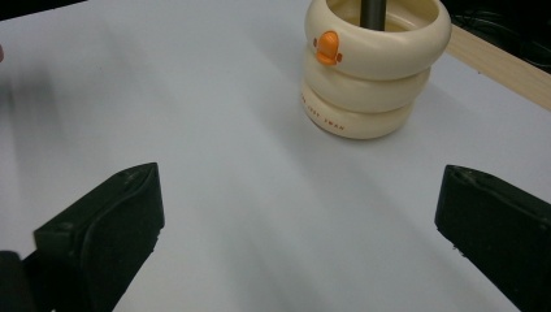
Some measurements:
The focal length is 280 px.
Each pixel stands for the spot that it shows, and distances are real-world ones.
Query: how far pixel (205,34) from pixel (202,298)
Use a full sentence.
Result: In the real scene, pixel (205,34) and pixel (202,298) are separated by 0.300 m, point to point.
Query: Of pixel (24,98) and pixel (499,46), which has the smaller depth? Use a full sentence.
Result: Checking pixel (24,98) against pixel (499,46), the one with less depth is pixel (24,98).
Query: In three-dimensional space, how far apart are pixel (243,255) and pixel (402,298)? Use a full sentence.
Result: From pixel (243,255) to pixel (402,298) it is 0.105 m.
Query: pixel (350,21) further from lens than pixel (202,298)
(yes/no)
Result: yes
Query: camera to pixel (243,255) distance pls
Use a full sentence.
Result: The range from the camera to pixel (243,255) is 0.193 m.
Query: What's the depth of pixel (205,34) in this frame? Use a full sentence.
Result: Pixel (205,34) lies at roughly 0.352 m from the camera.
Query: what is distance between pixel (499,46) and pixel (350,21)
Use a full sentence.
Result: Pixel (350,21) lies at a distance from pixel (499,46) of about 1.603 m.
